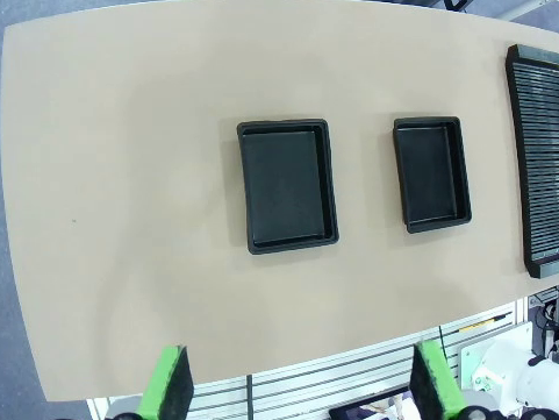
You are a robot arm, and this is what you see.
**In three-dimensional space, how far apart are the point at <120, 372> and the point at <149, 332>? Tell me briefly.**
As the crow flies, the point at <120, 372> to the point at <149, 332> is 83 millimetres.

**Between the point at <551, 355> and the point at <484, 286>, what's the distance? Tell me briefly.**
The straight-line distance between the point at <551, 355> and the point at <484, 286> is 1726 millimetres.

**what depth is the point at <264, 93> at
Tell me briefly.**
Seen from the camera, the point at <264, 93> lies at a depth of 627 millimetres.

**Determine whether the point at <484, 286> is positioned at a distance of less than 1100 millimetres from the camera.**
yes

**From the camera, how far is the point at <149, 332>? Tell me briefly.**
The point at <149, 332> lies at roughly 589 millimetres from the camera.

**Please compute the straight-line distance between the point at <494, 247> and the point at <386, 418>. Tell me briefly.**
Measured in 3D, the distance from the point at <494, 247> to the point at <386, 418> is 417 millimetres.

